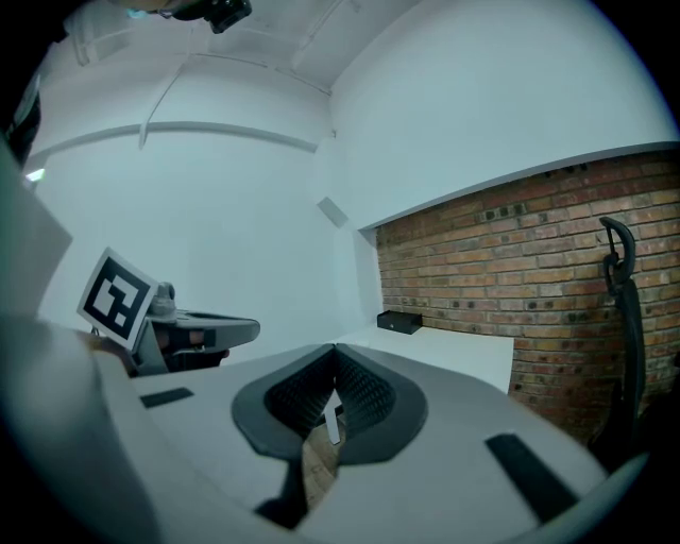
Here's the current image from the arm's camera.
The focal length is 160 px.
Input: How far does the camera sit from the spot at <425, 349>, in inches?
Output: About 24.4 in.
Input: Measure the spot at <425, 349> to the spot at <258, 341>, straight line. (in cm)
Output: Close to 86.3 cm.
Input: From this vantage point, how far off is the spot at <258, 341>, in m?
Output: 0.805 m from the camera.
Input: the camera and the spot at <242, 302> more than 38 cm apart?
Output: Yes
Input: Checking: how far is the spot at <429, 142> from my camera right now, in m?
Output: 0.578 m from the camera.
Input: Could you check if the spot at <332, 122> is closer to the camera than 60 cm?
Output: No
